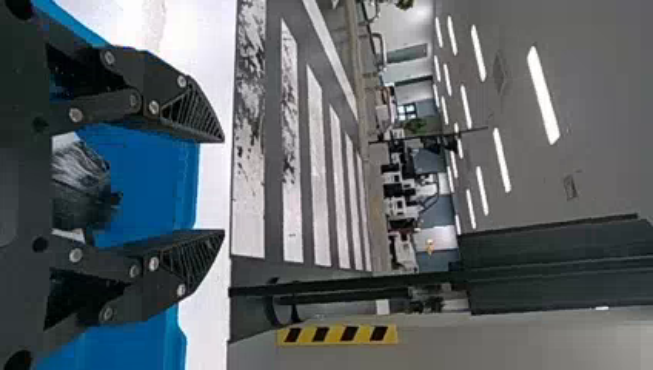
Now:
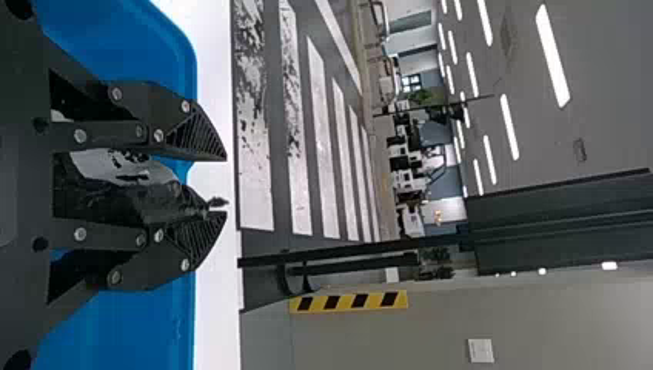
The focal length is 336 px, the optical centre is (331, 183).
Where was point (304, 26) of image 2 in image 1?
[304, 56]
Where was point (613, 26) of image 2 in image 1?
[600, 72]
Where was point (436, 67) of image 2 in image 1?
[431, 97]
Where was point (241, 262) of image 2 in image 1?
[231, 292]
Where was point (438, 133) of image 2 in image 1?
[431, 161]
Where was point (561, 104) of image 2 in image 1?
[551, 140]
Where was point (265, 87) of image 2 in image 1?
[263, 113]
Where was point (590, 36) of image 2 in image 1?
[578, 78]
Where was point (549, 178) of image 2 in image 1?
[540, 212]
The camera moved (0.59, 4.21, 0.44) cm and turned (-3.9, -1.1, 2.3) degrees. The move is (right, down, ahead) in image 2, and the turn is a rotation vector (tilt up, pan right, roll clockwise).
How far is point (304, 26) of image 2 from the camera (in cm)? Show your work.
Match in image 1: (304, 56)
Lens distortion: small
Corrected for the turn = (304, 56) rotated by (3.9, 1.1, -2.3) degrees = (304, 30)
Disparity in y = 30 − 26 = 4 px, too small to triangulate
Estimated depth ≈ 363.2 cm
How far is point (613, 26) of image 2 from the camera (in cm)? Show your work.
Match in image 1: (600, 72)
Lens distortion: small
Corrected for the turn = (600, 72) rotated by (3.9, 1.1, -2.3) degrees = (613, 33)
Disparity in y = 33 − 26 = 7 px, too small to triangulate
Estimated depth ≈ 280.7 cm
